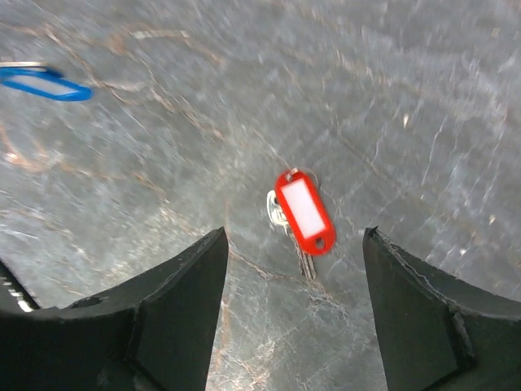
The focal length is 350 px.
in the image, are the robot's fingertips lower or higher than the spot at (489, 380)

The robot's fingertips are higher in the image.

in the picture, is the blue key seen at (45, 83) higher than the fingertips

Yes.

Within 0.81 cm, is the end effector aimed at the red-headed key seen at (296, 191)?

No.

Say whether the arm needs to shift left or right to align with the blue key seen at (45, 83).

Left, that's it.

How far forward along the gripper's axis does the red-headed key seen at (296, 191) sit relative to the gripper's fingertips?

4.1 cm forward.

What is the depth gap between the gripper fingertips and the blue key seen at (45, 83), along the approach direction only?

Something like 10.7 cm.

